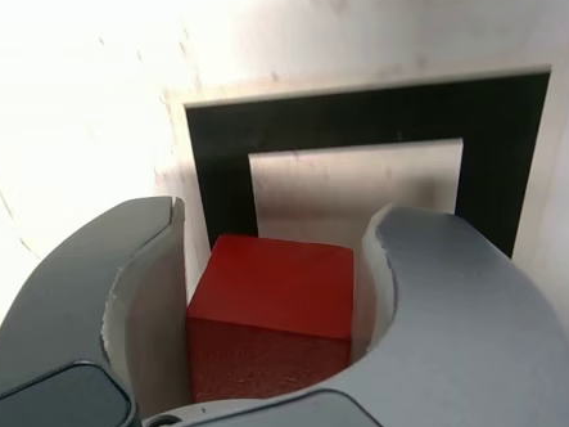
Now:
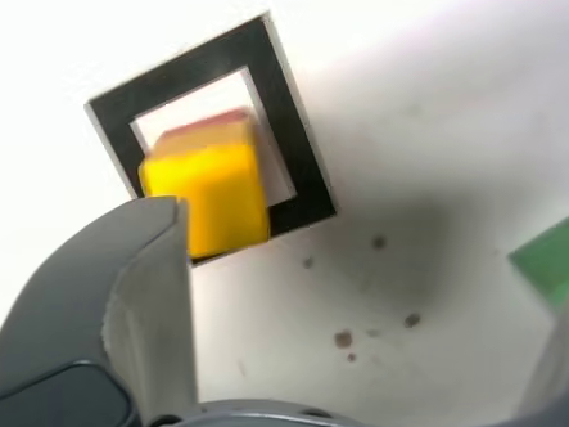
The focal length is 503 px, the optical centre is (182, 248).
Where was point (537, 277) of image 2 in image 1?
out of view
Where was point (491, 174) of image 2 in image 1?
out of view
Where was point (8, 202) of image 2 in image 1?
[21, 195]
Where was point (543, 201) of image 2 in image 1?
out of view
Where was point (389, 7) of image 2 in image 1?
out of view
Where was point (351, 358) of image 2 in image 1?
out of view
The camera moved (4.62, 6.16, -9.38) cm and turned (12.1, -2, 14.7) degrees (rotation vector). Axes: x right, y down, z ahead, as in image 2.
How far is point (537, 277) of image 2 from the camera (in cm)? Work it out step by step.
Same point in image 1: out of view, so can't triangulate
Depth ≈ 24.9 cm
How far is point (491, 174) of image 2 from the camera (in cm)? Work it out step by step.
Same point in image 1: out of view, so can't triangulate
Depth ≈ 24.6 cm
